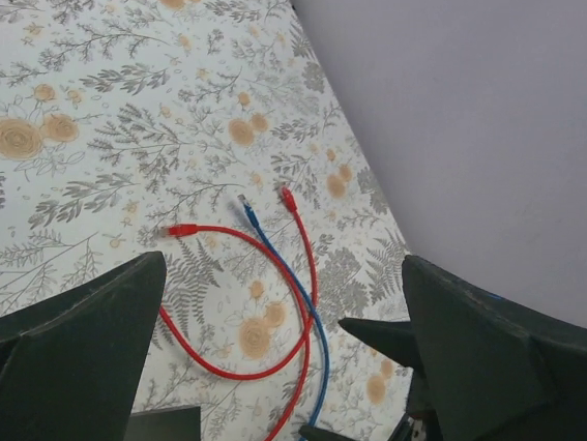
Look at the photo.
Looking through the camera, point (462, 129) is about 64.7cm away.
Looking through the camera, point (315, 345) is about 52.6cm away.
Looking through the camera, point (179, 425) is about 36.2cm away.
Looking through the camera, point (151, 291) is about 13.6cm away.
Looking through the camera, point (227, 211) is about 49.3cm away.
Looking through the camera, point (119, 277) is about 11.3cm away.
